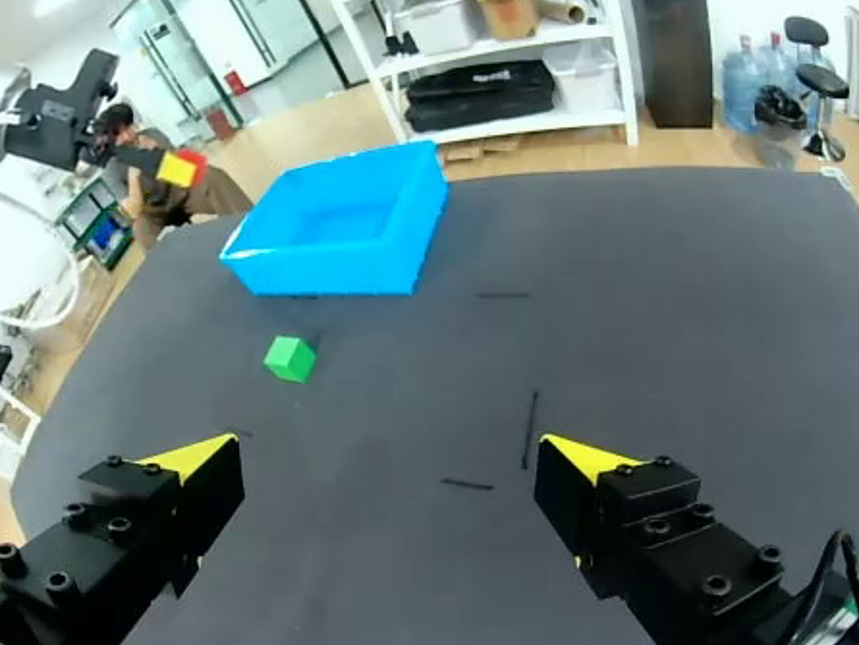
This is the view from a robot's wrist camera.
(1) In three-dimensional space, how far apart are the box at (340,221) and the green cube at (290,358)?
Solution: About 23 cm, straight-line.
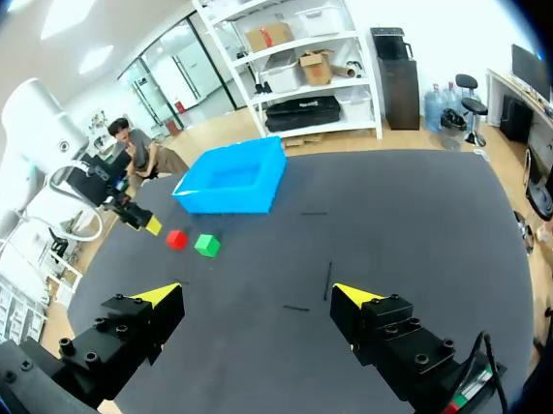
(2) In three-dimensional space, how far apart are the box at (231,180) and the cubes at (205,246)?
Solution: About 21 cm, straight-line.
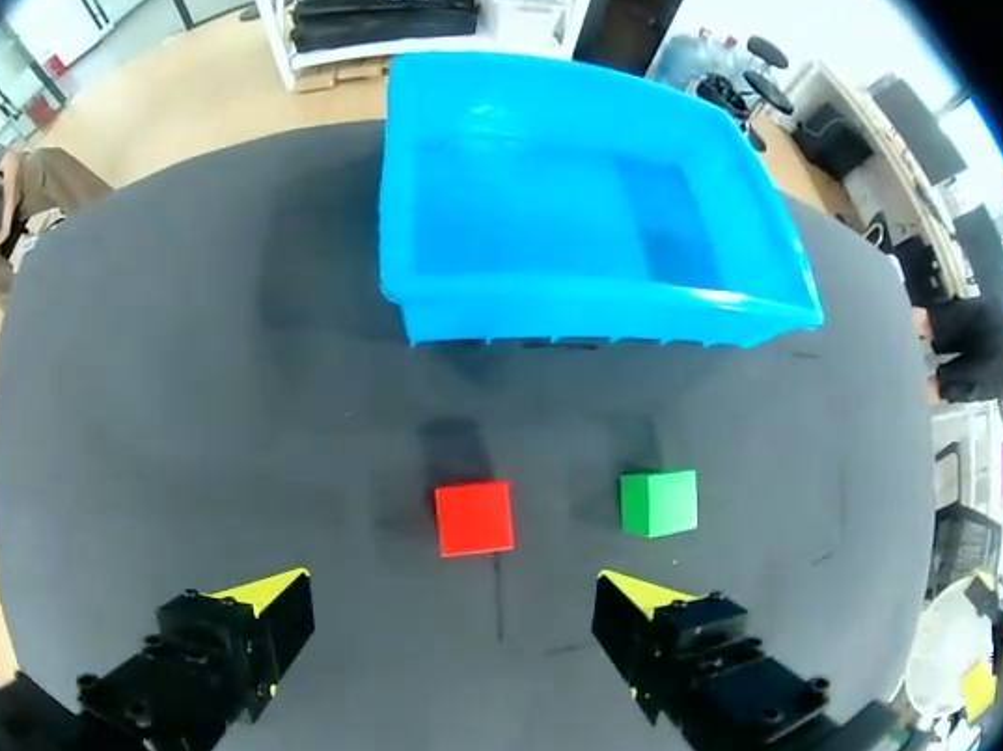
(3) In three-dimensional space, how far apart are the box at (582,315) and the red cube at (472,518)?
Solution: About 10 cm, straight-line.
